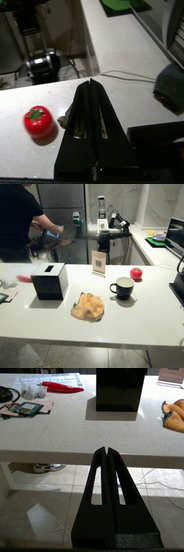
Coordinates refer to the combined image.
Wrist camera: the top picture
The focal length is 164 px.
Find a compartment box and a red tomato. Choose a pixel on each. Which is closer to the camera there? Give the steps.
Compartment box: pixel (170, 133), depth: about 30.7 cm
Red tomato: pixel (37, 121), depth: about 39.0 cm
Depths: 30.7 < 39.0
Closer to the camera: compartment box
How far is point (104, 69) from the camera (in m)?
0.575
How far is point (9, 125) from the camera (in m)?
0.472
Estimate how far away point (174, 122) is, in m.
0.313
